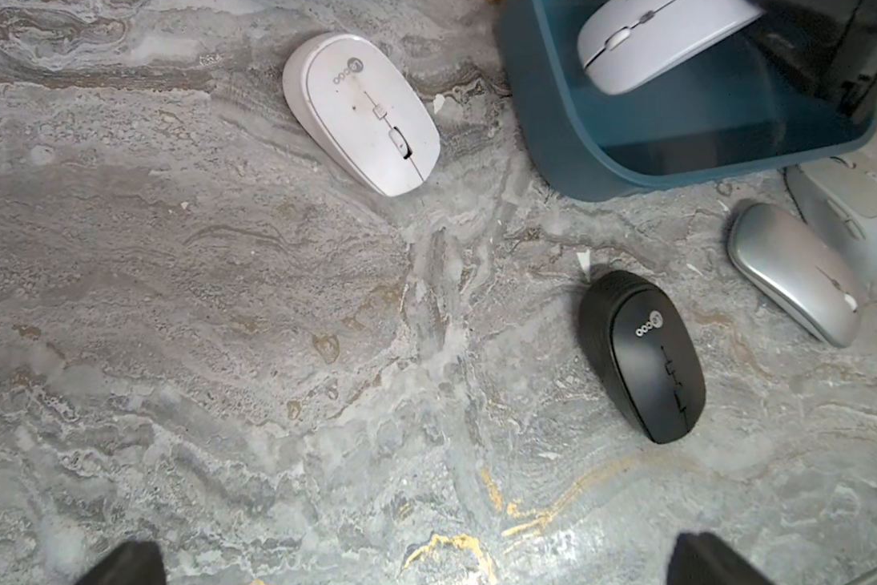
How wide is the black mouse seen at (635, 344) from the gripper's point of view?
[A] 11 centimeters
[B] 6 centimeters
[B] 6 centimeters

Depth estimate for the glossy white mouse seen at (849, 203), please.
[A] 23 centimeters
[B] 36 centimeters
[C] 56 centimeters
[D] 15 centimeters
[B] 36 centimeters

From the image, estimate how long the grey-white mouse seen at (779, 253) really is.
[A] 5 centimeters
[B] 20 centimeters
[C] 38 centimeters
[D] 10 centimeters
[D] 10 centimeters

How far is the grey-white mouse seen at (779, 253) from where the picture was taken?
[A] 35 centimeters
[B] 61 centimeters
[A] 35 centimeters

How long would a straight line from the black mouse seen at (635, 344) to the glossy white mouse seen at (849, 203) be?
[A] 46 centimeters
[B] 30 centimeters
[C] 71 centimeters
[D] 20 centimeters
[D] 20 centimeters

